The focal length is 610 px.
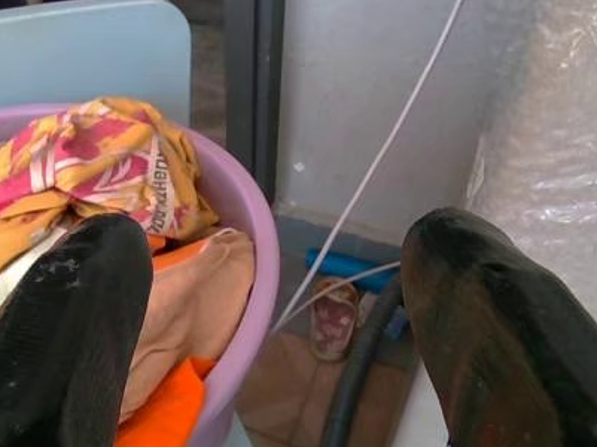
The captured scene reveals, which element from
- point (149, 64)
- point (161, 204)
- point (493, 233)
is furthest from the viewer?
point (149, 64)

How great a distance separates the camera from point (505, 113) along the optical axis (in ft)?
1.130

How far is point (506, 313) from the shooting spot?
7.4cm

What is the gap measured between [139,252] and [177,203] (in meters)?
0.296

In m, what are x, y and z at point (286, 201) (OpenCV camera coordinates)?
(-0.024, -0.041, 1.126)

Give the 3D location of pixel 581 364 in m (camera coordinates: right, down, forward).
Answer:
(0.029, 0.015, 0.066)

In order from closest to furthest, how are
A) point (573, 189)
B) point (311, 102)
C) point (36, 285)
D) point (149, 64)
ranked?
1. point (36, 285)
2. point (573, 189)
3. point (149, 64)
4. point (311, 102)

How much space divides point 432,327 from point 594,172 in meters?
0.254

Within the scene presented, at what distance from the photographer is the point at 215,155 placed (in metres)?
0.447

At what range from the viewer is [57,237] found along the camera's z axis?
336mm

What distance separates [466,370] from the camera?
0.273 ft

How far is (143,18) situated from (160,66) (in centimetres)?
4.5

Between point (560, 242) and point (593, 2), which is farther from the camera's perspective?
point (560, 242)

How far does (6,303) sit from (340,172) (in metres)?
0.989

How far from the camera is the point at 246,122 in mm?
992

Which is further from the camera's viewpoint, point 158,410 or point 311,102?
point 311,102

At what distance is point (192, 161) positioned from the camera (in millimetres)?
455

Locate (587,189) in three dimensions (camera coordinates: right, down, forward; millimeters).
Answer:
(145, -17, 321)

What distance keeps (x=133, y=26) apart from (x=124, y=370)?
48.9cm

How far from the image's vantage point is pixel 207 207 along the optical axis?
1.525ft

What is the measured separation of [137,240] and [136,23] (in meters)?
0.471

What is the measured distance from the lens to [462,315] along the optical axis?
3.34 inches

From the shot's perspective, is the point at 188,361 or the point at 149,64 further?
the point at 149,64
